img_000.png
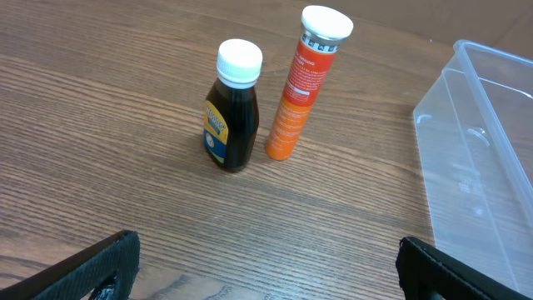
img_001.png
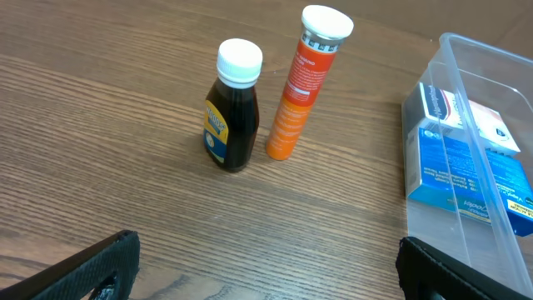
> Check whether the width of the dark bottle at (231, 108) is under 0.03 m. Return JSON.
{"value": false}
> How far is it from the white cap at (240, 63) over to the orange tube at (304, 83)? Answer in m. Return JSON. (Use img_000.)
{"value_m": 0.05}
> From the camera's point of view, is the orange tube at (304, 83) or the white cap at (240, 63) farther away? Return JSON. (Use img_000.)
{"value": "orange tube"}
